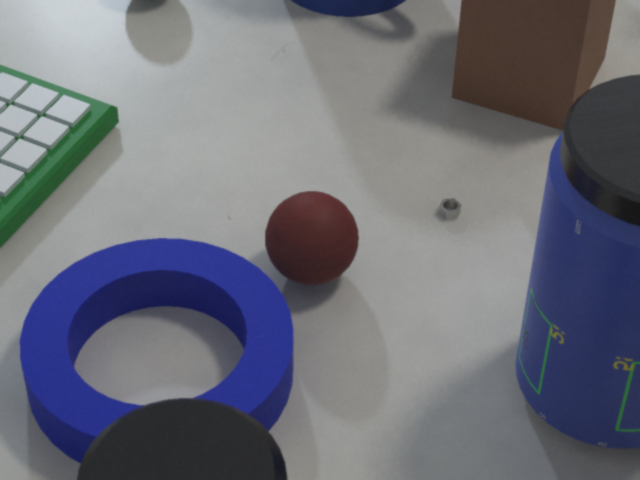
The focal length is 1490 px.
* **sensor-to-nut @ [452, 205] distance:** 72.4 centimetres
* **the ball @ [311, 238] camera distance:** 65.8 centimetres
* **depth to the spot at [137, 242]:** 67.2 centimetres
